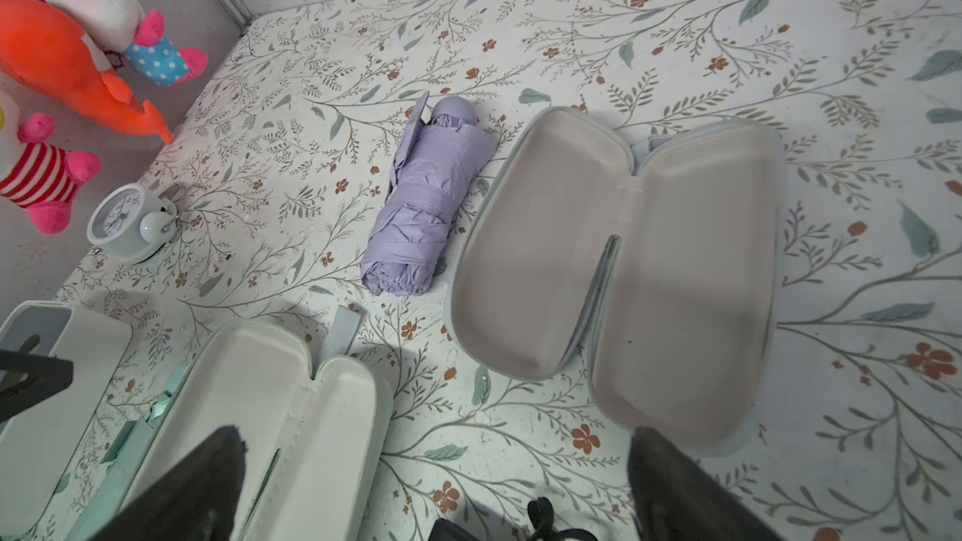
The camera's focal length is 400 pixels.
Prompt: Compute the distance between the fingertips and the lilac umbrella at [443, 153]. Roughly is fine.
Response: 25 centimeters.

